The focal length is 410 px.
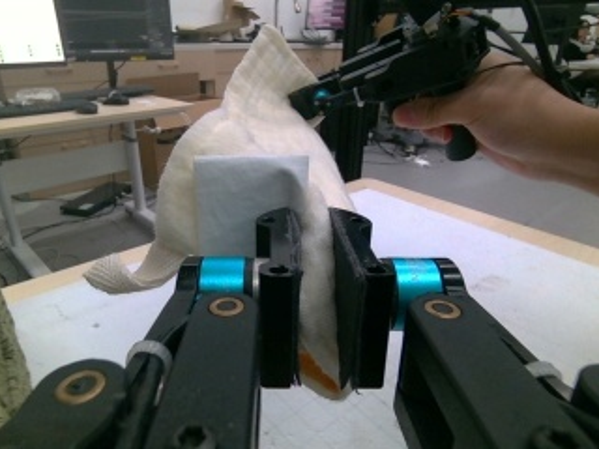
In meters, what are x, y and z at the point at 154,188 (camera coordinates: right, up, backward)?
(-0.921, 0.231, -2.513)

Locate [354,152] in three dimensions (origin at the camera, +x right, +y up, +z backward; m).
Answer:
(0.211, 0.280, -1.598)

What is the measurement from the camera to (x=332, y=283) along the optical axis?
101mm

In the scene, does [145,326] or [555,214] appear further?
[555,214]

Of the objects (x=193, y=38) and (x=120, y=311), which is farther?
(x=193, y=38)

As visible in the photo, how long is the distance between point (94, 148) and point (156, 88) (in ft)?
3.041

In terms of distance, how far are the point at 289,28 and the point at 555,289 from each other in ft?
12.261

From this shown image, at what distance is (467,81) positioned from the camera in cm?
28.1

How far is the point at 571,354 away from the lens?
0.376 m

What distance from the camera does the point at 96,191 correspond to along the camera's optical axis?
2.354 meters

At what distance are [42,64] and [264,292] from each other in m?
1.796

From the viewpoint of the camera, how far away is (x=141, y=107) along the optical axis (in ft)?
5.142

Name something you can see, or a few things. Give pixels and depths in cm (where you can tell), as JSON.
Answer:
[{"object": "white label", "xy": [248, 201], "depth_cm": 12.2}, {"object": "folded fabric", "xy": [266, 159]}]

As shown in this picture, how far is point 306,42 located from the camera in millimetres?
3467

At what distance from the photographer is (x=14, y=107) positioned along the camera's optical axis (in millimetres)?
1386

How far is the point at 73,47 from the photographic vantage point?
1592 millimetres

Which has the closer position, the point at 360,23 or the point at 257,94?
the point at 257,94

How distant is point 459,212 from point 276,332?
2.148 feet
